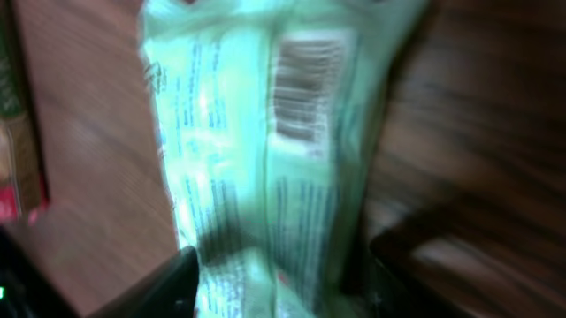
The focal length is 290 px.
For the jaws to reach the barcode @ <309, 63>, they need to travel 0.8 cm right, 6.3 cm up and 0.5 cm forward.
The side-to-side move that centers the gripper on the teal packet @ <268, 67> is 0.3 cm left.
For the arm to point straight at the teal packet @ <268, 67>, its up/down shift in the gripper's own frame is 6.1 cm up.
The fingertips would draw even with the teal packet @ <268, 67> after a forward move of 0.8 cm.
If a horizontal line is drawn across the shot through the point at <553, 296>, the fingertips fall above it.
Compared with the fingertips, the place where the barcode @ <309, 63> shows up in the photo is higher.
